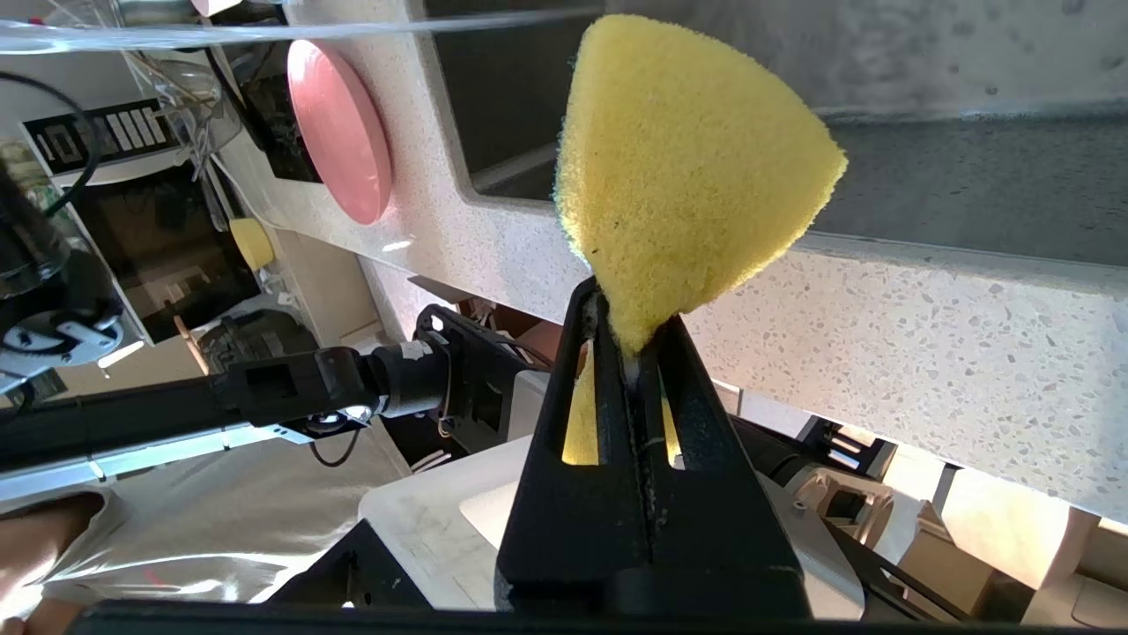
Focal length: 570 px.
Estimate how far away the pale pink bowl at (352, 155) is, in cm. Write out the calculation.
True size ≈ 20.1 cm
Opposite edges: (303, 40), (379, 218)
Size in pixels = √((379 - 303)² + (218 - 40)²) = 194 px
Distance = focal length × true size / size in pixels = 570 × 20.1 / 194 = 59.1 cm
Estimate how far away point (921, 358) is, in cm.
26.4
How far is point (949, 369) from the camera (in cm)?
25.6
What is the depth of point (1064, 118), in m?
0.351
